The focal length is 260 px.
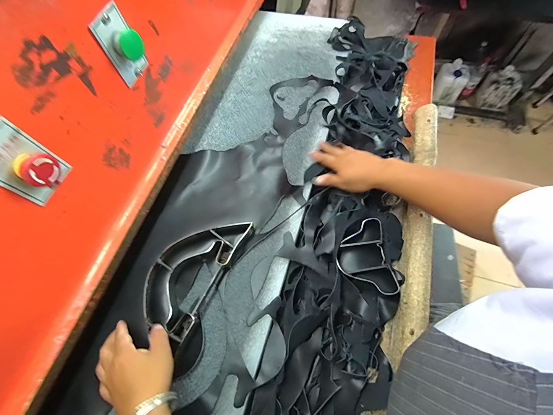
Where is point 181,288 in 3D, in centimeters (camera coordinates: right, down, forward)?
(-16.7, 14.3, 45.4)

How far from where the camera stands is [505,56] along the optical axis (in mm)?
1834

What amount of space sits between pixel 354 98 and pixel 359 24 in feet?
1.008

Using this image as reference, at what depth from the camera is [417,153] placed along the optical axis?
529 millimetres

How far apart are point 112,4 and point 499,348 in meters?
0.566

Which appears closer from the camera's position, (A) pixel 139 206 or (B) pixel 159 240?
(A) pixel 139 206

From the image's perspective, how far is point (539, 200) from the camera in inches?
10.45

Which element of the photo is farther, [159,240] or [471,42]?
[471,42]

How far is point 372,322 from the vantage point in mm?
406

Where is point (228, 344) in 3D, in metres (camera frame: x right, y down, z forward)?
(-0.078, 0.220, 0.413)

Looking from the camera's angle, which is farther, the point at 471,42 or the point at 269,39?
the point at 471,42

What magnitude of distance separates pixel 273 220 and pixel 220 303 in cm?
17.7

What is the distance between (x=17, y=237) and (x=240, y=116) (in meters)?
0.467

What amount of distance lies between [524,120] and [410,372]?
239.9cm

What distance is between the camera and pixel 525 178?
1.842 meters

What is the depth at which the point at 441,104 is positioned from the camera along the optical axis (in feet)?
6.370

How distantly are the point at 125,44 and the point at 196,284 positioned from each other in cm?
38.5

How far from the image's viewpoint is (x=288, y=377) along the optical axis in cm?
40.2

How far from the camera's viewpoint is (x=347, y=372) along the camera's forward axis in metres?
0.385

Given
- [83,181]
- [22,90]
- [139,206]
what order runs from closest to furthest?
[22,90]
[83,181]
[139,206]

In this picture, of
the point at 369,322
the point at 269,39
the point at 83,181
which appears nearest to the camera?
the point at 83,181

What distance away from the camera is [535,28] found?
1.611 meters

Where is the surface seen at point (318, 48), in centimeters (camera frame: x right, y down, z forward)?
(11.8, -44.6, 72.0)
